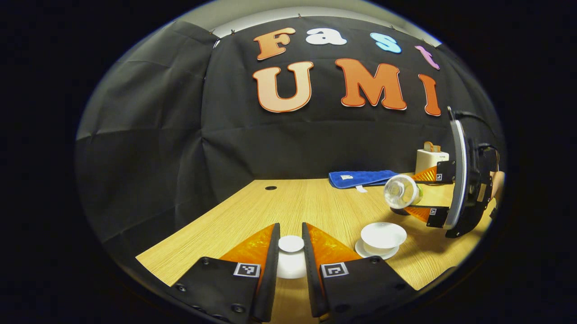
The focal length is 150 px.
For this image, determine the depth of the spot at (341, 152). 67.4 centimeters
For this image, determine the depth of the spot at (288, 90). 63.0 centimeters
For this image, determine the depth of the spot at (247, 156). 75.7 centimeters
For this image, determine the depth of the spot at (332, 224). 33.6 centimeters
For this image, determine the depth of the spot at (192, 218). 51.8 centimeters
